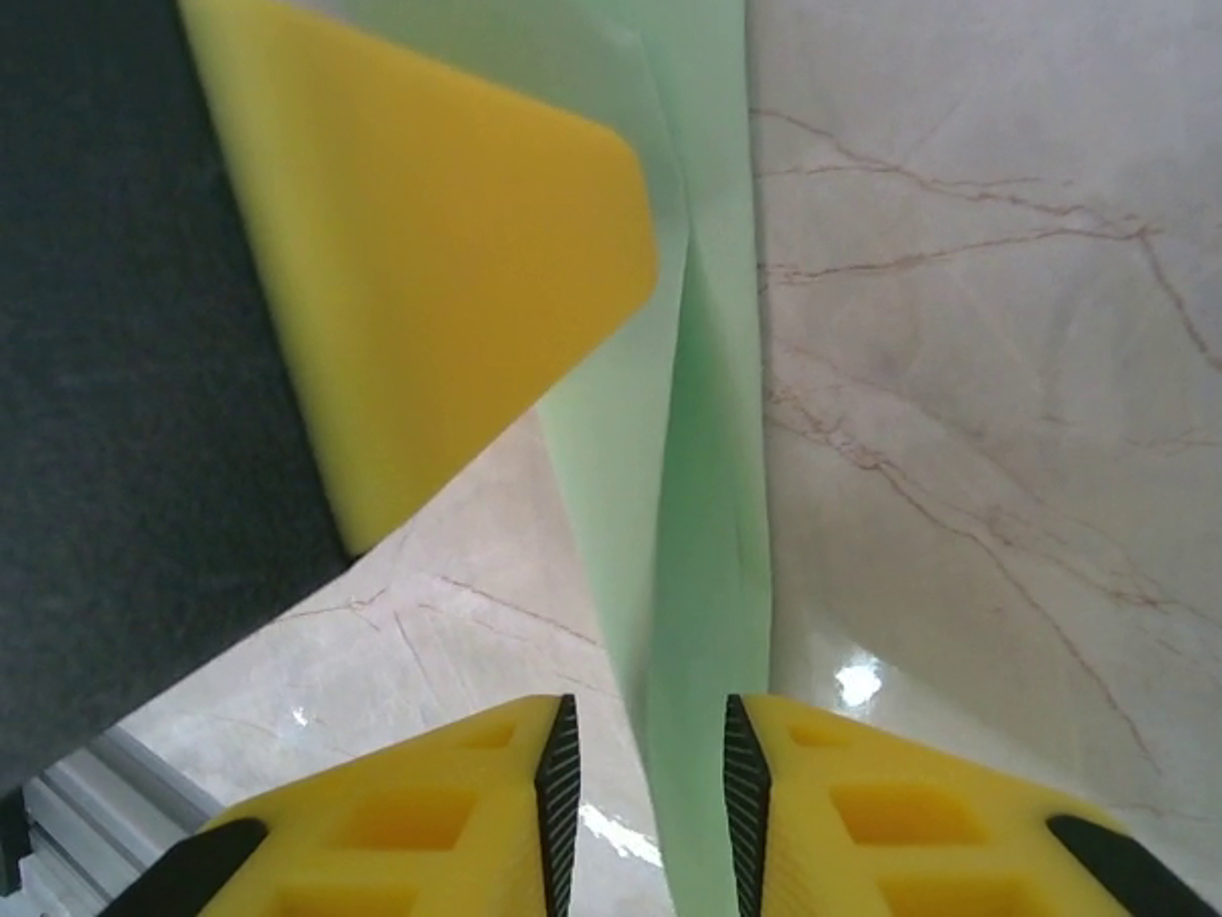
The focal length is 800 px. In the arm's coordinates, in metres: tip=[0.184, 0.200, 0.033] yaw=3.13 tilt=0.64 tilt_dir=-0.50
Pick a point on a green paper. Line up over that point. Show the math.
Green paper: pixel (654, 422)
Where the gripper would land: (746, 655)
Offset right in the picture: about -0.015 m
Offset up in the picture: about 0.032 m
Picture right, in the arm's axes = (cos(yaw), sin(yaw)) = (cos(3.13), sin(3.13)) = (-1.000, 0.012)
Picture up, in the arm's axes = (-sin(yaw), cos(yaw)) = (-0.012, -1.000)
Move = offset right * picture right + offset up * picture up = -0.015 * (-1.000, 0.012) + 0.032 * (-0.012, -1.000) = (0.015, -0.032) m
Goal = tip + move = (0.184, 0.200) + (0.015, -0.032) = (0.199, 0.168) m
Length of the move = sqrt(0.015^2 + (-0.032)^2) = 0.035 m
Lined up already (within 0.02 m)? 0.035 >= 0.02, so no
